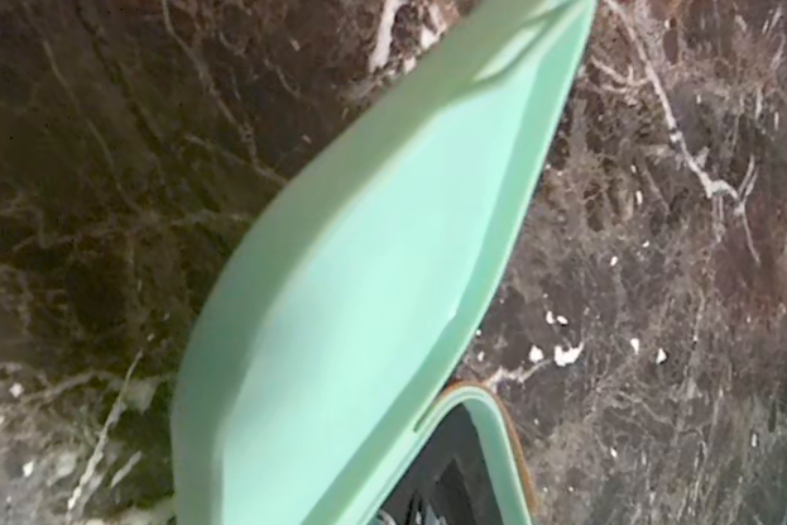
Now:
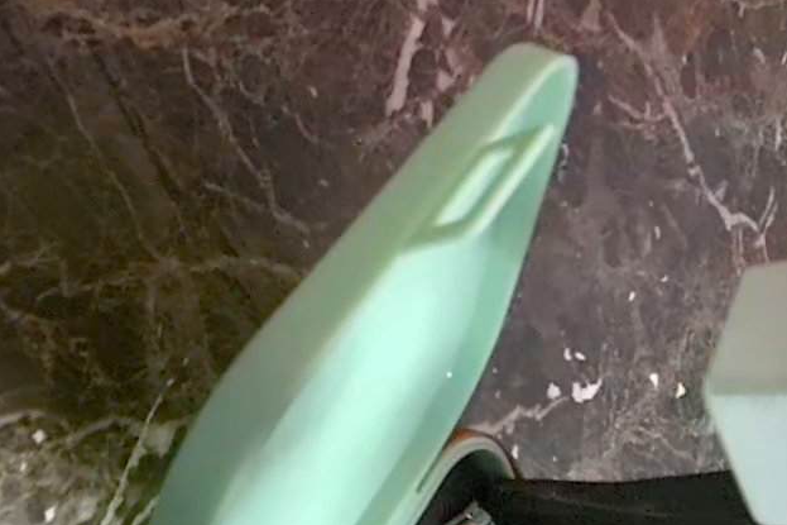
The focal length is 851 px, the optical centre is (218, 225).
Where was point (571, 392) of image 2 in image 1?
[553, 356]
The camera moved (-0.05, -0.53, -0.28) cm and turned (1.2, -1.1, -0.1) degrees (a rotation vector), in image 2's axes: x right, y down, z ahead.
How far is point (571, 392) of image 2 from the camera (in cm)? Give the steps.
In image 1: (553, 356)
Lens distortion: small, but non-square pixels can throw off triangulation
Estimated depth ≈ 28.5 cm
